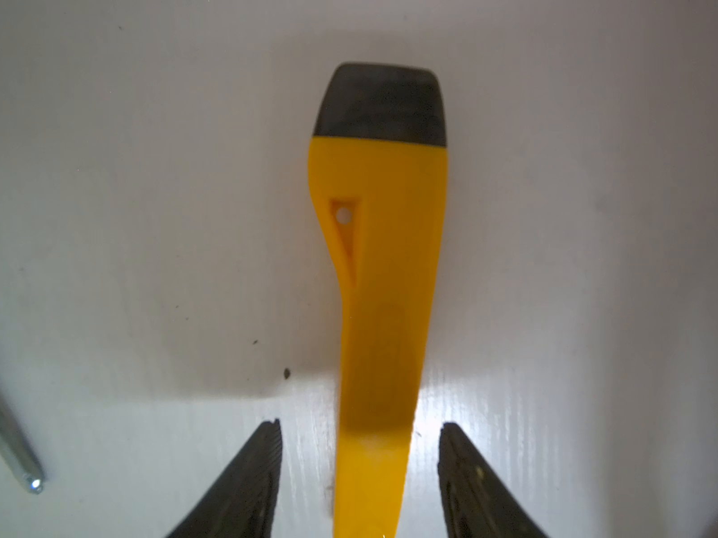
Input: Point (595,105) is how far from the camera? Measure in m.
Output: 0.09
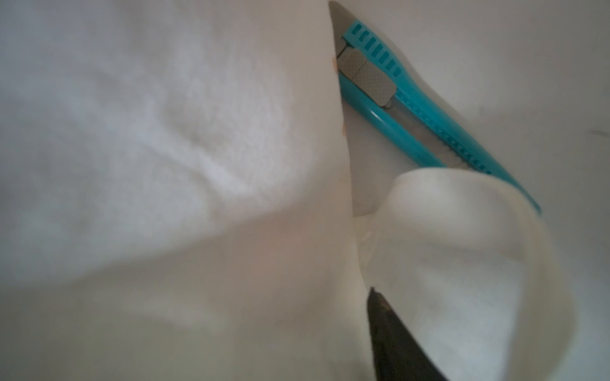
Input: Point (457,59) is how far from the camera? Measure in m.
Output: 0.12
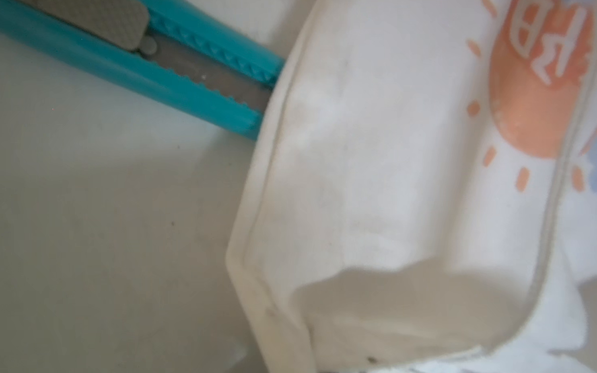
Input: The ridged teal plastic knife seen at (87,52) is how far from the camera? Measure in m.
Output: 0.07
